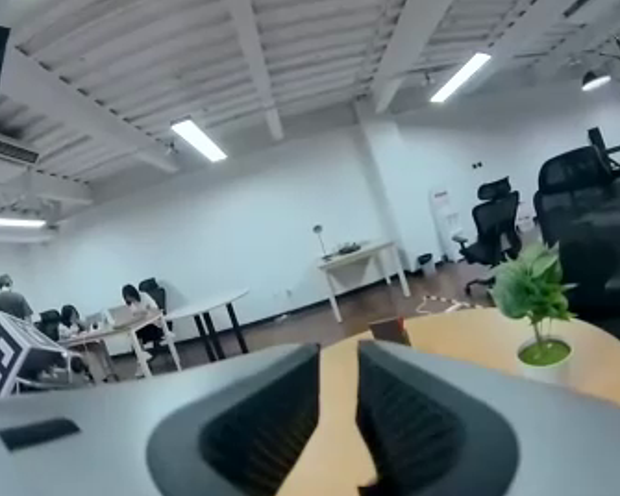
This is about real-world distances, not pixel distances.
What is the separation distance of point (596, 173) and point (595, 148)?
0.330 feet

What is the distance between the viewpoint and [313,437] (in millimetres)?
604

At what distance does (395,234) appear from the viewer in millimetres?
4251

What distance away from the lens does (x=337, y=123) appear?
4143 millimetres

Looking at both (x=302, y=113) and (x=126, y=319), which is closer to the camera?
(x=126, y=319)

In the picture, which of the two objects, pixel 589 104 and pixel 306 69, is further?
pixel 589 104

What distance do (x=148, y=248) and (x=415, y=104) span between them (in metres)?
5.008

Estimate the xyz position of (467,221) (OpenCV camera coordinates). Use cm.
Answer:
(268.4, -39.8, 431.5)

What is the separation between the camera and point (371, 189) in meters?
4.248

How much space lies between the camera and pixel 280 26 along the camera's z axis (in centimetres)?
204.2

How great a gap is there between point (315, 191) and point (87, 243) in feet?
13.014

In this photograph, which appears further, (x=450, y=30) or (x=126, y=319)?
(x=126, y=319)

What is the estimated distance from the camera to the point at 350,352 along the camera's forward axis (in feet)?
3.191

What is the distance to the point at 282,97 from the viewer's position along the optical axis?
334.3 cm

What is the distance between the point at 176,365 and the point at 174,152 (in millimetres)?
3107

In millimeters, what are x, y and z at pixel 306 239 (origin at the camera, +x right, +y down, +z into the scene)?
(-59, -123, 4272)

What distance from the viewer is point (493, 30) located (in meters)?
2.588

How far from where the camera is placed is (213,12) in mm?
1646

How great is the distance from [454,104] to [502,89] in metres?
1.243

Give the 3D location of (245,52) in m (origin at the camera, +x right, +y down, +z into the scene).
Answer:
(-0.572, -1.586, 1.942)

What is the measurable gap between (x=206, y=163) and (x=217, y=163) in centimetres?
18.1
